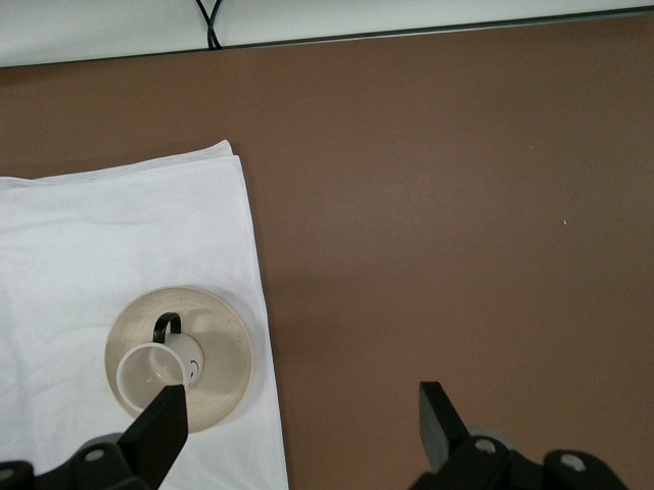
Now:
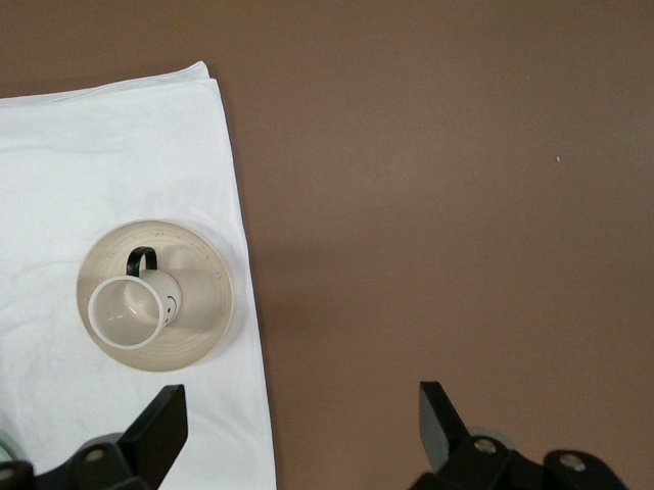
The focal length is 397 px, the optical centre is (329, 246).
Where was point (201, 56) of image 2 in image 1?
[226, 135]
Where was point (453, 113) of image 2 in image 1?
[460, 182]
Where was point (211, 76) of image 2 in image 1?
[234, 152]
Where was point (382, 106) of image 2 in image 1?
[393, 177]
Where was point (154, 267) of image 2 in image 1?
[178, 331]
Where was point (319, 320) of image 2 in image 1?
[336, 381]
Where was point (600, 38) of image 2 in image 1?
[596, 110]
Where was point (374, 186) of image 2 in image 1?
[387, 251]
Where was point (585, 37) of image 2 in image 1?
[581, 110]
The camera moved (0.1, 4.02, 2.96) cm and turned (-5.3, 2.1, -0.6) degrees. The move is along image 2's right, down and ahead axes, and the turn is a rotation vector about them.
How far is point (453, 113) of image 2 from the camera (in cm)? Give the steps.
In image 1: (460, 182)
Lens distortion: small
Without the rotation = (460, 182) rotated by (5.3, -2.1, 0.6) degrees = (447, 146)
Parallax in y = 146 - 113 = 33 px
Pixels from centre = 146 - 246 = -100 px
Depth = (focal length × move down - pixels from centre × move ahead) / parallax = (397 × 4.02 - (-100) × 2.96) / 33 = (1595.94 - (-296)) / 33 = 1891.94 / 33 = 57.3 cm
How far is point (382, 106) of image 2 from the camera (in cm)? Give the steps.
In image 1: (393, 177)
Lens distortion: small
Without the rotation = (393, 177) rotated by (5.3, -2.1, 0.6) degrees = (380, 140)
Parallax in y = 140 - 106 = 34 px
Pixels from centre = 140 - 246 = -106 px
Depth = (focal length × move down - pixels from centre × move ahead) / parallax = (397 × 4.02 - (-106) × 2.96) / 34 = (1595.94 - (-313.76)) / 34 = 1909.7 / 34 = 56.2 cm
